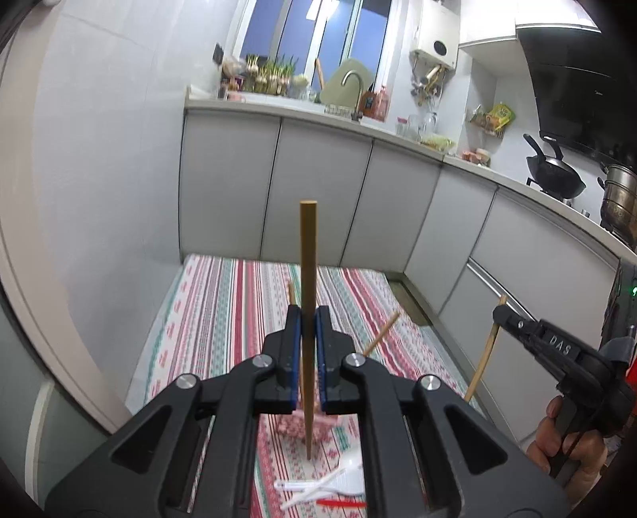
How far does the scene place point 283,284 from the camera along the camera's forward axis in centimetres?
57.5

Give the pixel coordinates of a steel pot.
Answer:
(621,195)

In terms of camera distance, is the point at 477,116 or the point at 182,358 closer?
the point at 182,358

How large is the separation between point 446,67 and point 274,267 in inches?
72.96

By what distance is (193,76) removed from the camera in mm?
655

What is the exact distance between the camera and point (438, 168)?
108.0cm

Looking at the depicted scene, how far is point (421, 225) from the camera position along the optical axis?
1238mm

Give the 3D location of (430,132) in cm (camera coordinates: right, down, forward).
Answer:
(89.7, -88.5, 147.4)

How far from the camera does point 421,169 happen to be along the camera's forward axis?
106.7cm

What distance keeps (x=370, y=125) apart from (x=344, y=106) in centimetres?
29.5

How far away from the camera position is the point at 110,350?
40.1 centimetres

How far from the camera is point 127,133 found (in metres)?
0.39

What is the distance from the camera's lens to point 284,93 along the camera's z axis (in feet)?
4.12

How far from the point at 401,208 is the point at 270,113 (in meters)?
0.76

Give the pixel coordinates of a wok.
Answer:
(555, 171)

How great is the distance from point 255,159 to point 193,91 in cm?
38.4

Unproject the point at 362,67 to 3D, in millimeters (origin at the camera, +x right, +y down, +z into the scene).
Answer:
(308, -1062, 1080)

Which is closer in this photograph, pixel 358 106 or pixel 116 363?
pixel 116 363

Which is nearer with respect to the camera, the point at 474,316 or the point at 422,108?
the point at 474,316
